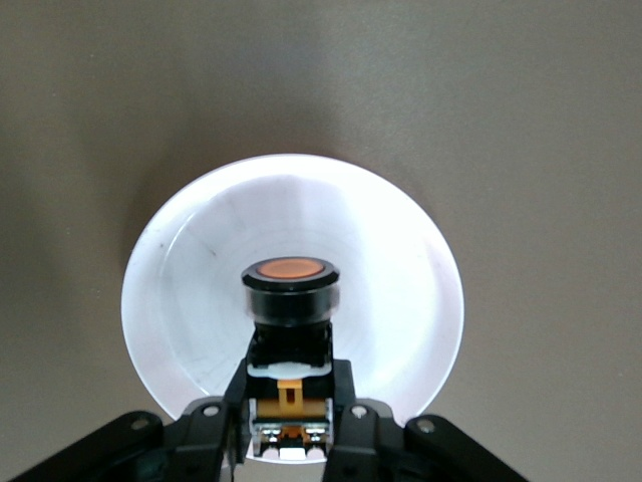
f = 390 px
How much further from the lens than the orange switch located at (291, 292) is the spot at (399, 413)? Roughly is fine.
Roughly 107 millimetres farther from the camera.
Camera distance of the spot at (399, 277)? Roughly is fine.
I'd estimate 218 millimetres.
what's the real distance the white plate located at (402, 260) to the orange switch located at (291, 292)
Roughly is fine.
~103 millimetres
Tell me the distance from the viewpoint to the white plate located at (402, 260). Roughly is fine.
Depth: 214 millimetres.
In the actual world, the spot at (266, 383) is how far from the spot at (139, 337)? Roughly is fine.
They're about 118 millimetres apart.
From where this photo was taken, how far away is the spot at (597, 18)? Roughly is fine.
It's about 187 millimetres away.
From this vantage point, how far off is the spot at (266, 383)? Roughly is fine.
Roughly 133 millimetres from the viewpoint.
